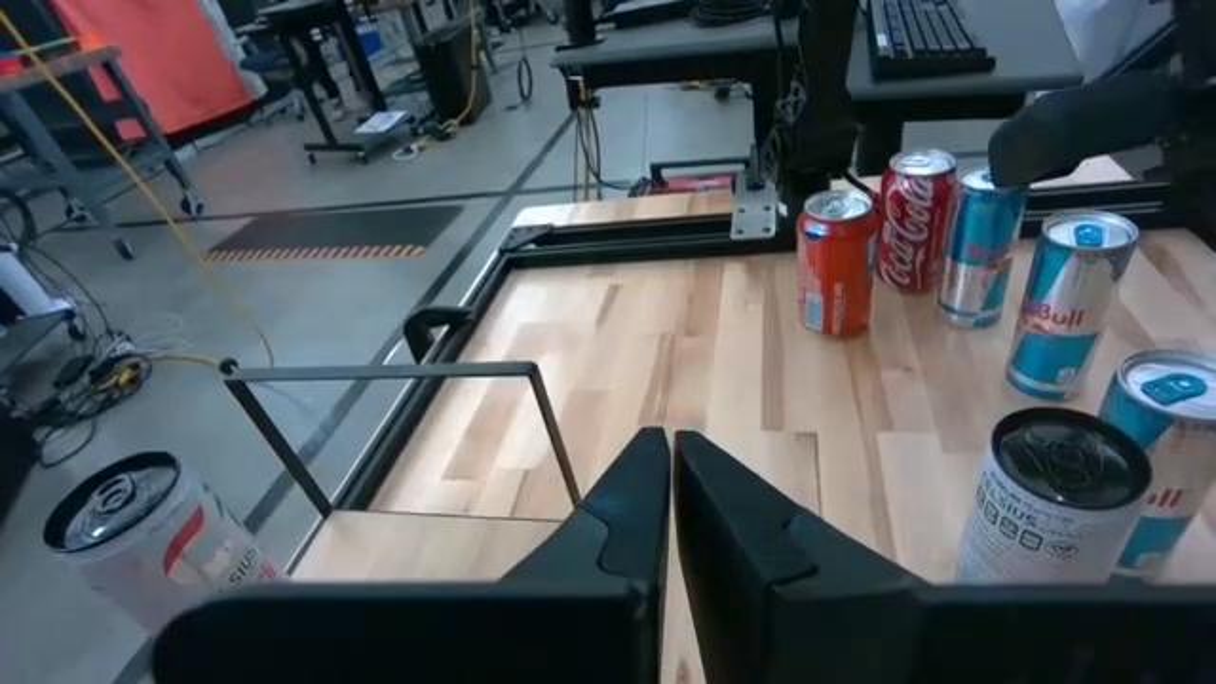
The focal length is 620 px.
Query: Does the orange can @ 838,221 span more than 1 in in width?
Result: Yes.
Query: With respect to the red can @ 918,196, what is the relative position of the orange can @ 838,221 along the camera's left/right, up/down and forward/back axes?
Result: Left by 3.4 in / down by 1.2 in / back by 1.7 in.
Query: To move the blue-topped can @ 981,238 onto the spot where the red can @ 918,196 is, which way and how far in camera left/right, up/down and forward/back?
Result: Left by 1.1 in / up by 1.8 in / forward by 1.9 in.
